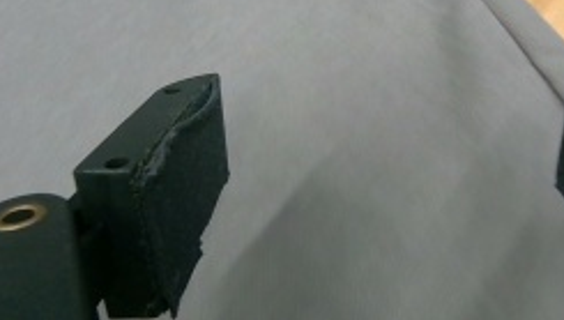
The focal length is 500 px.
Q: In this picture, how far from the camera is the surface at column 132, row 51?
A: 0.158 meters, roughly.
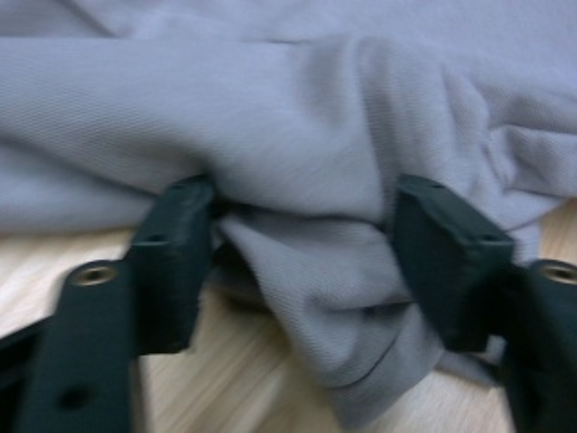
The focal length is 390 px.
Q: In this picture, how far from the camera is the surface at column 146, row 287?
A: 0.076 meters, roughly.
